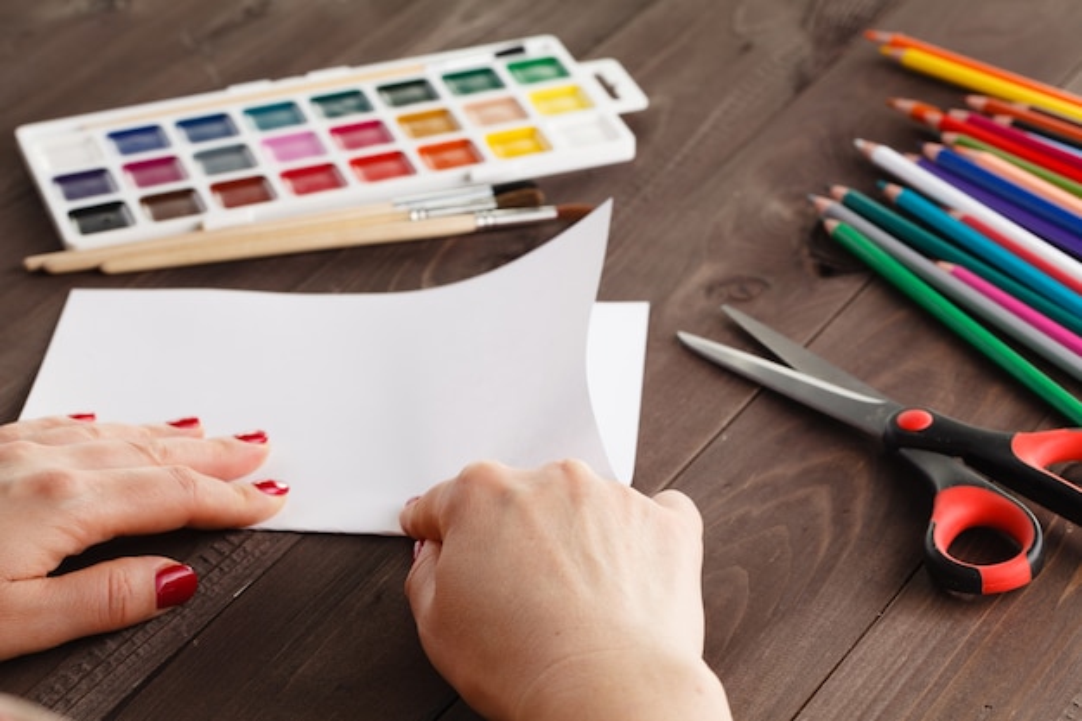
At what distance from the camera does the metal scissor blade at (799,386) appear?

0.694 m

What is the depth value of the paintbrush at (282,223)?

0.760 m

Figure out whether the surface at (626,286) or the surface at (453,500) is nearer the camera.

the surface at (453,500)

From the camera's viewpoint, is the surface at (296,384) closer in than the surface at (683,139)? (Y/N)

Y

